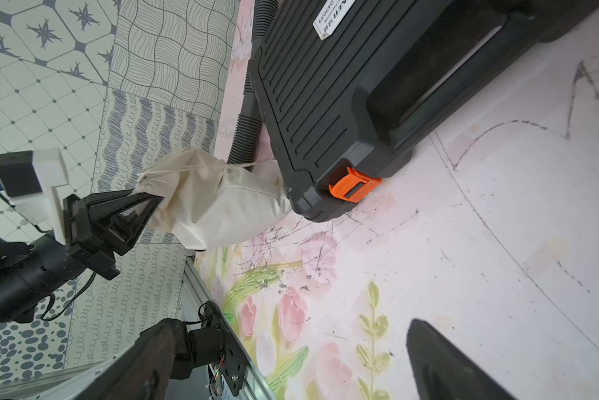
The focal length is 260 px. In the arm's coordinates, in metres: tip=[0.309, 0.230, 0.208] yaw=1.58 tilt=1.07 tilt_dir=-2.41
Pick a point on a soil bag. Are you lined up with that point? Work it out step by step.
Soil bag: pixel (218, 201)
Where the gripper would land if lowered vertically: (467, 298)
Gap right in the picture ~ -0.260 m
Gap up in the picture ~ 0.104 m
Picture right, in the arm's axes = (cos(yaw), sin(yaw)) = (cos(1.58), sin(1.58)) = (-0.009, 1.000)
Picture up, in the arm's axes = (-sin(yaw), cos(yaw)) = (-1.000, -0.009)
Move = gap right * picture right + gap up * picture up = -0.260 * (-0.009, 1.000) + 0.104 * (-1.000, -0.009) = (-0.102, -0.261) m
Goal = tip + move = (0.309, 0.230) + (-0.102, -0.261) = (0.207, -0.031) m
Length of the move = sqrt((-0.102)**2 + (-0.261)**2) = 0.280 m
Lined up (within 0.02 m)? 0.280 >= 0.02, so no
